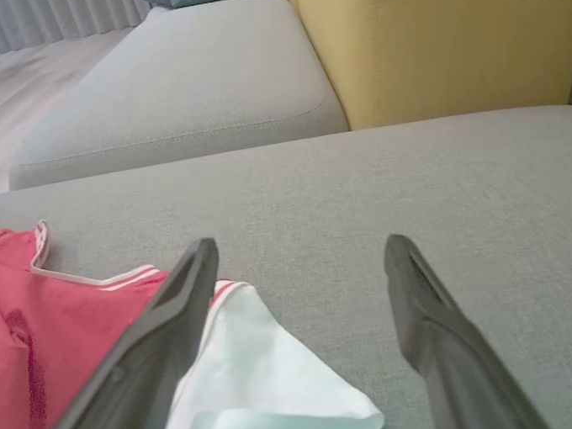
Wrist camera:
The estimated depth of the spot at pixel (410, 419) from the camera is 20 centimeters.
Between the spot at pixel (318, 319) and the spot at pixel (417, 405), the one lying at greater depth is the spot at pixel (318, 319).
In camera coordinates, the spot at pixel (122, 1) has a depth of 341 centimeters.
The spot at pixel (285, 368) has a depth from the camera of 22 centimeters.
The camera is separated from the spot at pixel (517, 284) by 25 centimeters.
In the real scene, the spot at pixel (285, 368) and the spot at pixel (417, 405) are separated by 7 centimeters, point to point.
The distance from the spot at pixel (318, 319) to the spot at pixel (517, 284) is 13 centimeters.
